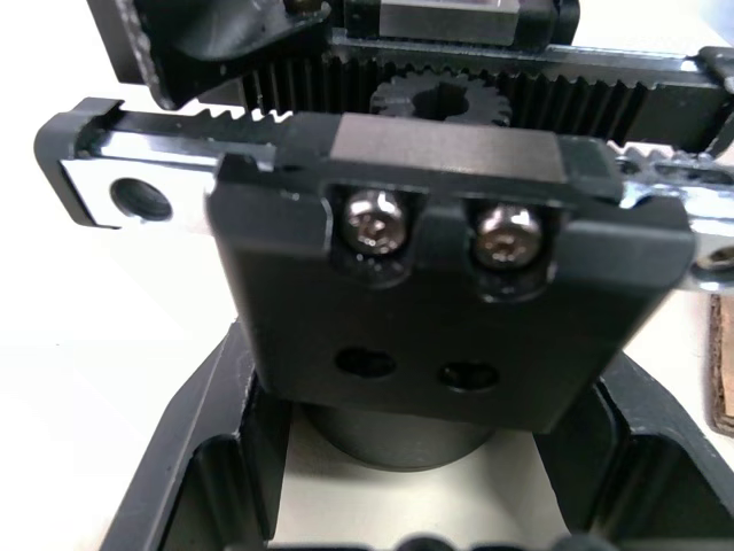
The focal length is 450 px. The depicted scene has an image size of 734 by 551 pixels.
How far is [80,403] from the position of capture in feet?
0.299

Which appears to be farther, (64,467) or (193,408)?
(64,467)

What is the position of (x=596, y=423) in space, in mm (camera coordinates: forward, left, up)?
(61, -32, -21)

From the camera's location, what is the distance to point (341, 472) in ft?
0.277

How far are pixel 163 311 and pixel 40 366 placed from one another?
1.04 inches

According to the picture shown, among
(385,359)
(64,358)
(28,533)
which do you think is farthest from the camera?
(64,358)

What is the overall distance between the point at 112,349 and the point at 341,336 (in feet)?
0.249

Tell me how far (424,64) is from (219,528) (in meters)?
0.066

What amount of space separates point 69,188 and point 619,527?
0.270 feet

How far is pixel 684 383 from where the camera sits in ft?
0.318

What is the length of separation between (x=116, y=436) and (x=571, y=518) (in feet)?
0.267

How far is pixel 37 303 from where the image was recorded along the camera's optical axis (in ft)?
0.349

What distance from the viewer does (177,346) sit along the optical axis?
9.9cm

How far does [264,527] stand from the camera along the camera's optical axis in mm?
66

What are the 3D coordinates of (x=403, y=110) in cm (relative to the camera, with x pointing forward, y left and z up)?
(5.0, -0.4, 1.8)

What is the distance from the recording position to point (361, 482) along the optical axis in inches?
3.29

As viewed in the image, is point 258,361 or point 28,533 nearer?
point 258,361

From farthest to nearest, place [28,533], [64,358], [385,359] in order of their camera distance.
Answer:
1. [64,358]
2. [28,533]
3. [385,359]

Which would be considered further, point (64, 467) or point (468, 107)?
point (64, 467)

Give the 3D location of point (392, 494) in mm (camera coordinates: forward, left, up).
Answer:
(83, -5, -41)

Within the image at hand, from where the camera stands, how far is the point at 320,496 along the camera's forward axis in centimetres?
8.2

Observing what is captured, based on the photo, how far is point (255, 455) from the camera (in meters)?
0.061
